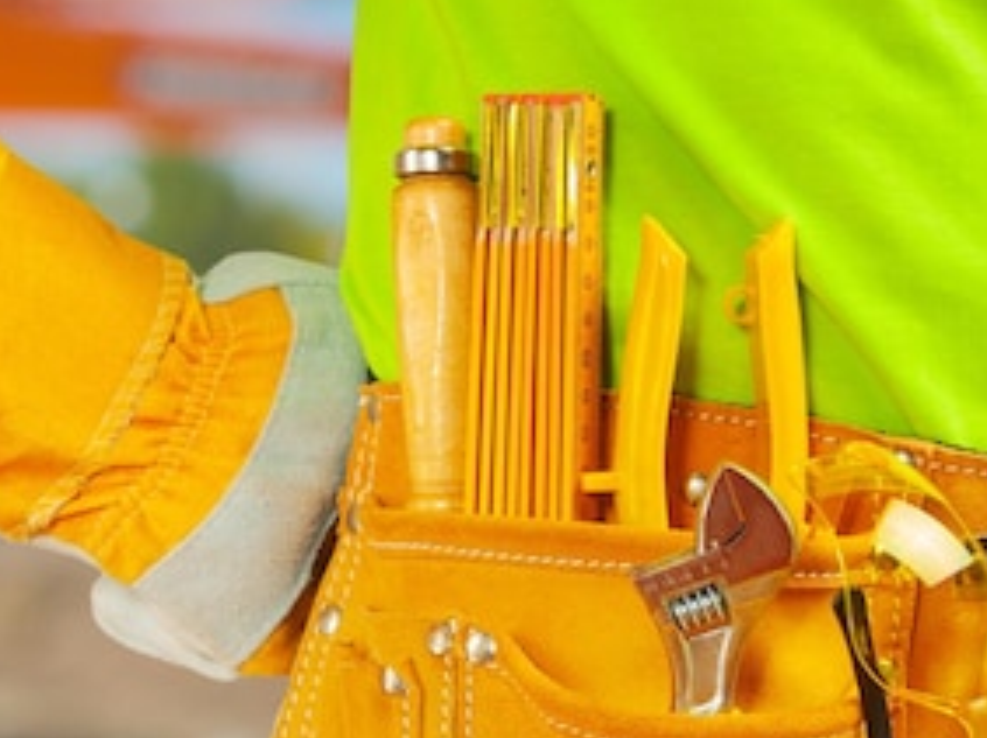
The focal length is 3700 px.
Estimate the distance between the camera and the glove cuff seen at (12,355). about 107.2 centimetres
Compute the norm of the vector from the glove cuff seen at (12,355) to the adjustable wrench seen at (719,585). about 22.2 centimetres
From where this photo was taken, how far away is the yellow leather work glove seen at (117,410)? about 108.3 centimetres
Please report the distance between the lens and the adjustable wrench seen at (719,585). about 99.5 centimetres
